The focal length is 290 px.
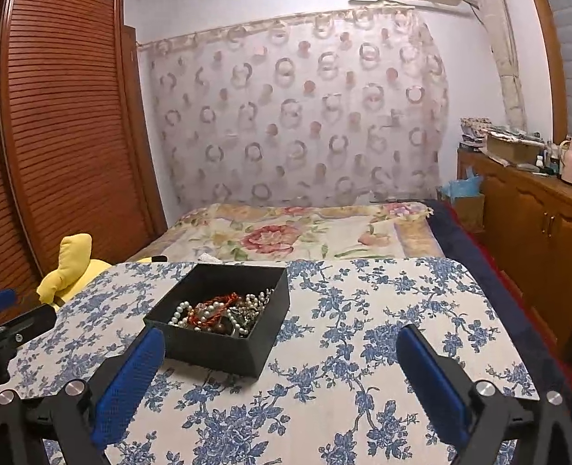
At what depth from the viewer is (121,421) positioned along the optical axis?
6.1cm

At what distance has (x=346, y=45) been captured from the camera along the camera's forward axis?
1739 millimetres

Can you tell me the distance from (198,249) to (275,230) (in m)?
0.372

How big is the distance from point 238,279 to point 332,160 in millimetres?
1892

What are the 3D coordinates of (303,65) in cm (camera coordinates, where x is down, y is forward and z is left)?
(-124.2, 184.8, -13.6)

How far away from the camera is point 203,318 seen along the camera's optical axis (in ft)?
1.055

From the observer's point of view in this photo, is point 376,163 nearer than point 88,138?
No

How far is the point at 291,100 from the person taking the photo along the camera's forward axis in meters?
1.965

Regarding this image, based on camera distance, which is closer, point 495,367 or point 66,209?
point 495,367

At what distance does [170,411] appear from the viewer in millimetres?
218

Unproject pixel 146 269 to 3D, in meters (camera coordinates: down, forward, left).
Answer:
(0.069, 0.508, 0.272)

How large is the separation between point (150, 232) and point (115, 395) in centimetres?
150.8

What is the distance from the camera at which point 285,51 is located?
181.6 cm

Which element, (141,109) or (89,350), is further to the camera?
(141,109)

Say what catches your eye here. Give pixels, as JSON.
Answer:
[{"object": "brown slatted wardrobe", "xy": [27, 122]}]

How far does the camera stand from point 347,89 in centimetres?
188.0

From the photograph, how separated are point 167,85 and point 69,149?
1.454 meters

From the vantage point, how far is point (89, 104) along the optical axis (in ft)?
3.034
